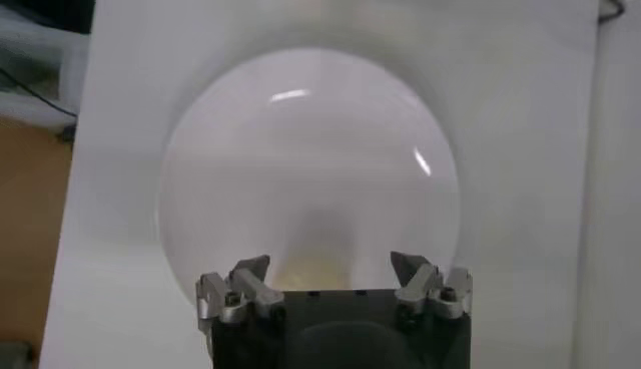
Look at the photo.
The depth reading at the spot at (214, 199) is 13.4 in.
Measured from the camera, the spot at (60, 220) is 38.9 in away.
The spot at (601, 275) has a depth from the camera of 15.9 in.
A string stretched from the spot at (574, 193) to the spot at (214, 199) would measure 17.7 in.
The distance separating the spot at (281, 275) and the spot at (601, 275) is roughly 15.4 in.
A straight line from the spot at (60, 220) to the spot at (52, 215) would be 1.1 in long.
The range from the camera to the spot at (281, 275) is 14.0 in.
